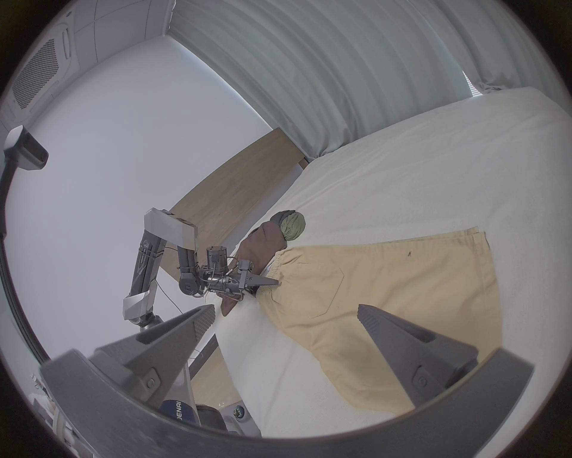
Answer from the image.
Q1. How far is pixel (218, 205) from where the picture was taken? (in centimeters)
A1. 101.2 centimeters

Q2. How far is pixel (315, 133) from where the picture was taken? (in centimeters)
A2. 120.3 centimeters

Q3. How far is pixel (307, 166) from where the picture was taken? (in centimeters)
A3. 139.2 centimeters

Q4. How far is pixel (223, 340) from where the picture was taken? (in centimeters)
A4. 39.9 centimeters

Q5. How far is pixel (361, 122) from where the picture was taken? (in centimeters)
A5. 93.0 centimeters

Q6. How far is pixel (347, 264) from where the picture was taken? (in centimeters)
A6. 31.3 centimeters

